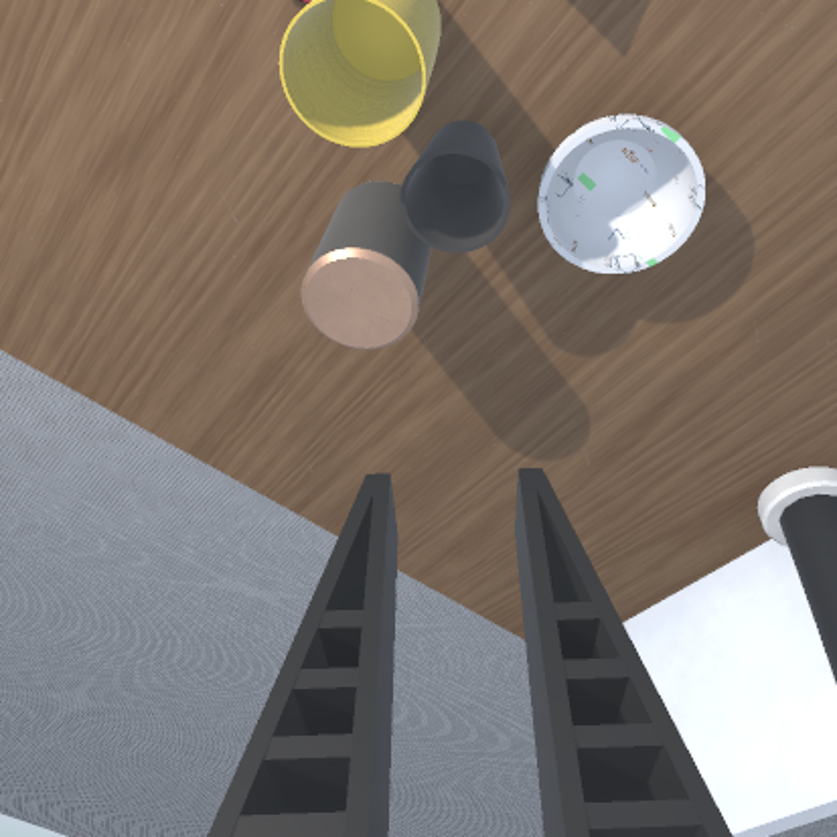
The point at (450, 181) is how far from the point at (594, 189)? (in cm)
Roughly 10.1 centimeters
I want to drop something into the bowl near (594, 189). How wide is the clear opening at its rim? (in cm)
Roughly 9.7 centimeters
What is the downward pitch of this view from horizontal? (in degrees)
Roughly 48°
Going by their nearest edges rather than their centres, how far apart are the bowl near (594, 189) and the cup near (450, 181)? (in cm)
Roughly 2.4 centimeters
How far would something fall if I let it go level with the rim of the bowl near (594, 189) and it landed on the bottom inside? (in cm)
Roughly 3.7 centimeters
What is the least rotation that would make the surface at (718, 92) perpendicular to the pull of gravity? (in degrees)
Roughly 0°
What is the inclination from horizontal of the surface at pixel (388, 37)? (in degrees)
Roughly 0°
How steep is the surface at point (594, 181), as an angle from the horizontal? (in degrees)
Roughly 0°
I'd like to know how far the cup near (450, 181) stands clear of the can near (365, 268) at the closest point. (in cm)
Roughly 1.0 centimeters
